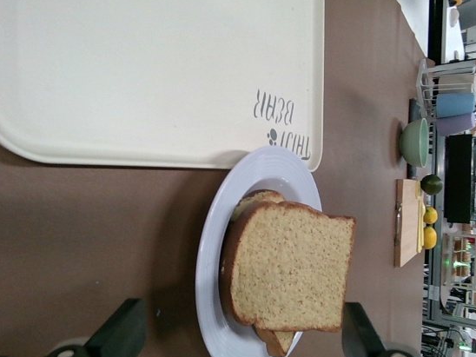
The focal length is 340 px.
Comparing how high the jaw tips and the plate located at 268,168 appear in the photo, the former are lower.
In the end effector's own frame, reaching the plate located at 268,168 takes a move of 1.4 centimetres right, 7.2 centimetres up and 16.4 centimetres forward.
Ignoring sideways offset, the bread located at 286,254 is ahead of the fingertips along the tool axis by 12.8 centimetres.
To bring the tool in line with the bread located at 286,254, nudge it right.
